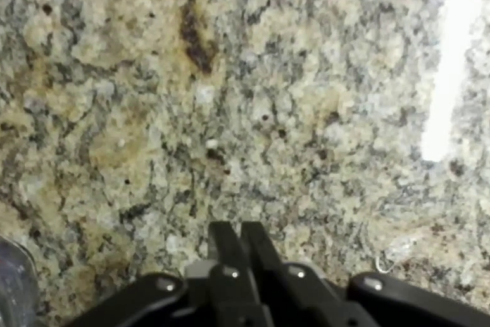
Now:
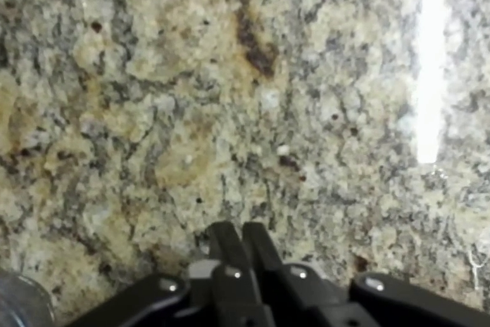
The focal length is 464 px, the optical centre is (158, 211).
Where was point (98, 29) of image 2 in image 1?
[48, 12]
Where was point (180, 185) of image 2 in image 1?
[111, 166]
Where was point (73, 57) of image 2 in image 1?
[23, 36]
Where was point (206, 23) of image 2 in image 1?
[151, 15]
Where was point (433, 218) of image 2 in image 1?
[348, 222]
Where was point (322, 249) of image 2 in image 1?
hidden
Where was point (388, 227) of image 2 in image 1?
[303, 226]
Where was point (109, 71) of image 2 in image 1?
[55, 53]
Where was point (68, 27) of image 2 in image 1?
[21, 7]
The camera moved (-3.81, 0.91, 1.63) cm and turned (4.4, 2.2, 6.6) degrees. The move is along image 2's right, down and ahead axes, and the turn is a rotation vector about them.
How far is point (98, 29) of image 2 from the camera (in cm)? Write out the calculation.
Match in image 1: (48, 12)
Lens distortion: small
Corrected for the turn = (48, 12) rotated by (-4.4, -2.2, -6.6) degrees = (13, 66)
Shift in x = 13 − 98 = -85 px
Pixels from centre = 13 − 158 = -145 px
Depth = (focal length × move right − pixels from centre × move ahead) ÷ shift = (464 × (-3.81) − (-145) × 1.63) ÷ (-85) = (-1767.84 − (-236.35)) ÷ (-85) = -1531.49 ÷ (-85) = 18.0 cm
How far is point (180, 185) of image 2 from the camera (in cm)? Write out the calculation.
Match in image 1: (111, 166)
Lens distortion: small
Corrected for the turn = (111, 166) rotated by (-4.4, -2.2, -6.6) degrees = (90, 208)
Shift in x = 90 − 180 = -90 px
Pixels from centre = 90 − 158 = -68 px
Depth = (focal length × move right − pixels from centre × move ahead) ÷ shift = (464 × (-3.81) − (-68) × 1.63) ÷ (-90) = (-1767.84 − (-110.84)) ÷ (-90) = -1657 ÷ (-90) = 18.4 cm
